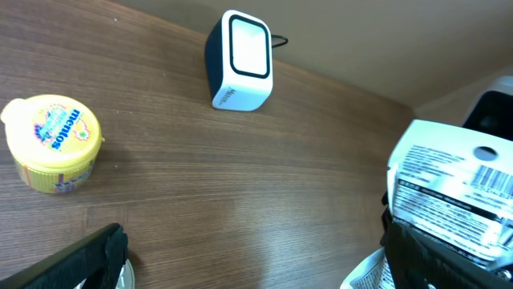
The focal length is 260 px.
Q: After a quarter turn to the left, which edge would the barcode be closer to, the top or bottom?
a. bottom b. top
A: b
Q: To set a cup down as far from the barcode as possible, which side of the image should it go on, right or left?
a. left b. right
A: a
